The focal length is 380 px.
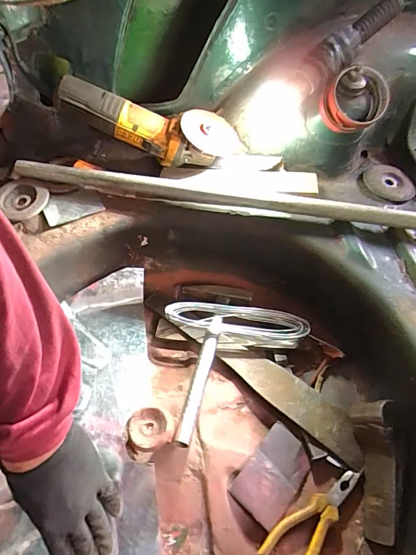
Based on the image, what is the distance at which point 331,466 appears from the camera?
0.51m

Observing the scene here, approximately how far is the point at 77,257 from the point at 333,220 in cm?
40.9

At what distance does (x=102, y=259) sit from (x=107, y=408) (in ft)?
0.78

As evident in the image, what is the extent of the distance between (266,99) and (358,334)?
0.39m

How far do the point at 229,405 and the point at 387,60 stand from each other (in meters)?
0.57

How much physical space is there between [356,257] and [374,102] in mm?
223

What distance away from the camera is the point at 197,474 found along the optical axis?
49.1 centimetres

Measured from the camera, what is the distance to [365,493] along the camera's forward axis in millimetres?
478

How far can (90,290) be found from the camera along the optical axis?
657 millimetres

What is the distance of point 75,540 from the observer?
41.6cm

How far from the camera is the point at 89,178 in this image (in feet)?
2.02

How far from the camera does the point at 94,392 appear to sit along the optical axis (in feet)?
1.82

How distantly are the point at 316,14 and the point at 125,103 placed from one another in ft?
1.06

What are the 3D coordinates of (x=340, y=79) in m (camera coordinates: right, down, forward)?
(0.182, -0.271, 0.522)

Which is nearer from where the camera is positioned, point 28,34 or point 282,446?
point 282,446

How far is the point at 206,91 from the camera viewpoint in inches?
26.89

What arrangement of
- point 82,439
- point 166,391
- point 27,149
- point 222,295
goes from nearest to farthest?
point 82,439 → point 166,391 → point 222,295 → point 27,149

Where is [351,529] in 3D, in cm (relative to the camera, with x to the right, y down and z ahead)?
(17.7, 31.0, 46.9)

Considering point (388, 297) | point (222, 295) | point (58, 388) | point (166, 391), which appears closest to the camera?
point (58, 388)

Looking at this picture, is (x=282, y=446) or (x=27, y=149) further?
(x=27, y=149)

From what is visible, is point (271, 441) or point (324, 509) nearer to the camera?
point (324, 509)

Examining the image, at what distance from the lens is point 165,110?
68.8 cm

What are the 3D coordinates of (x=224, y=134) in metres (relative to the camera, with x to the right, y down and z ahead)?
(0.027, -0.233, 0.624)
